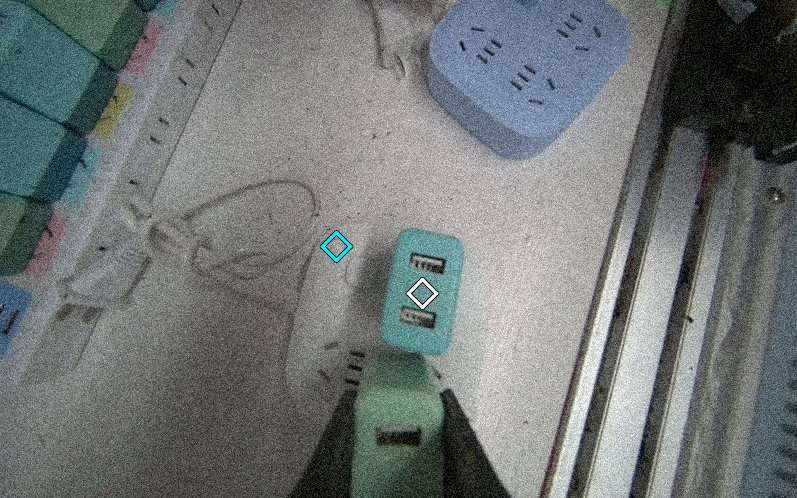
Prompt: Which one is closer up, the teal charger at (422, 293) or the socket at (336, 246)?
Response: the teal charger

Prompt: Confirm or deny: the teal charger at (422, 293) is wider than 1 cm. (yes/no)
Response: yes

